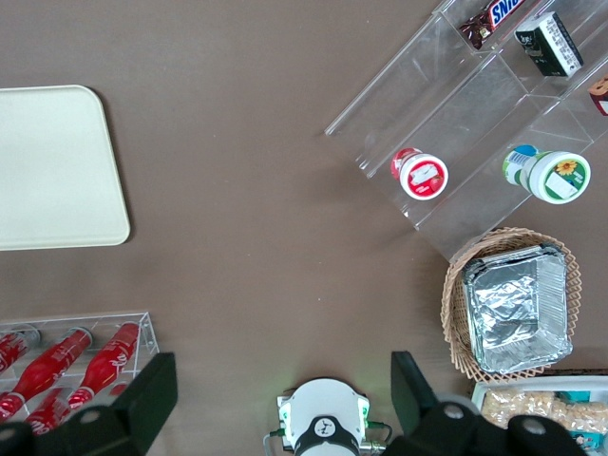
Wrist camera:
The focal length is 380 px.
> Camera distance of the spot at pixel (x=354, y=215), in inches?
approximately 25.0 in
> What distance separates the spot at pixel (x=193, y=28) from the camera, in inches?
approximately 21.2 in
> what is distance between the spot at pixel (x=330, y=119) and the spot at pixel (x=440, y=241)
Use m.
approximately 0.269 m
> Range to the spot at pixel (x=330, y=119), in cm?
approximately 58.3 cm
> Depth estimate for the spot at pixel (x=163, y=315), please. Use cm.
approximately 70.1 cm
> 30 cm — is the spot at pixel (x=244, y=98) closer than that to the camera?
no
